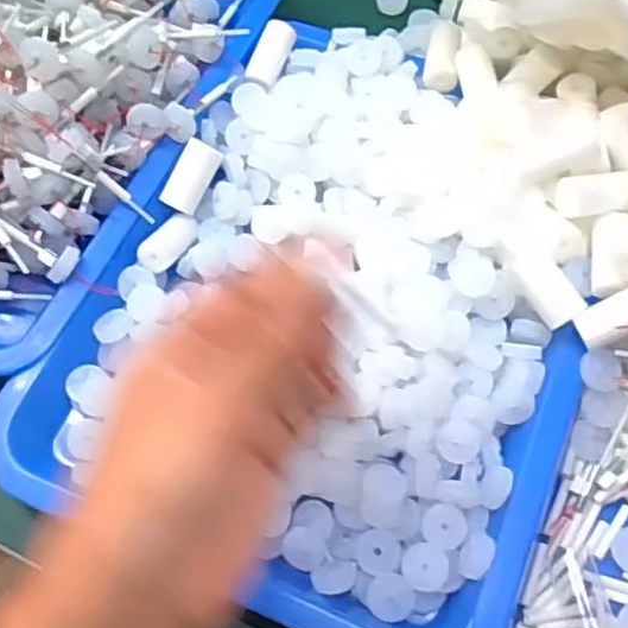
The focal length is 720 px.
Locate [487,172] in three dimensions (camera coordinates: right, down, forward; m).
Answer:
(0.092, -0.075, 0.385)

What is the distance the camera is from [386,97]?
0.42 meters

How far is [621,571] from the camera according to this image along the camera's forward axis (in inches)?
13.14

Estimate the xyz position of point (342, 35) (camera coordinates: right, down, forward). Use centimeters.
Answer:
(1.8, -17.2, 45.0)

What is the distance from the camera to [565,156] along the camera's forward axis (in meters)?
0.36

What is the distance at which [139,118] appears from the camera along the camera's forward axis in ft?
1.31

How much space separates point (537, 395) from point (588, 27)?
7.10 inches

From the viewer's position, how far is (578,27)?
35.4 cm

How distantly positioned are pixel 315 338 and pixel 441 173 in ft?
0.63

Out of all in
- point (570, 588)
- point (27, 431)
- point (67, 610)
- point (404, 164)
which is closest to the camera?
point (67, 610)

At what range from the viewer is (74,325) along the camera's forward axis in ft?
1.24

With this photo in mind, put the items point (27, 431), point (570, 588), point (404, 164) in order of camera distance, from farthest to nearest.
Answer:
1. point (404, 164)
2. point (27, 431)
3. point (570, 588)

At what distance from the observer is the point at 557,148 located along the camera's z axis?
35.7 cm

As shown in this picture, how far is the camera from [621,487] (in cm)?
34.3

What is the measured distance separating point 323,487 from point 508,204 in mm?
174

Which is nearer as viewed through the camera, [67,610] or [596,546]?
[67,610]

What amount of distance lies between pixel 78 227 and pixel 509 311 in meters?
0.23

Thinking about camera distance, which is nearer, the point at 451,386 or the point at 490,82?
the point at 451,386

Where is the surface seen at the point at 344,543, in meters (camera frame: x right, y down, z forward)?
(0.015, 0.109, 0.338)

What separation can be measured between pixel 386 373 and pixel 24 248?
19.3 cm

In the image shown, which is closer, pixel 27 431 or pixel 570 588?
pixel 570 588

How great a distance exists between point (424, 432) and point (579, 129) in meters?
0.17

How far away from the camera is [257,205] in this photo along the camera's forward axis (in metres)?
0.41
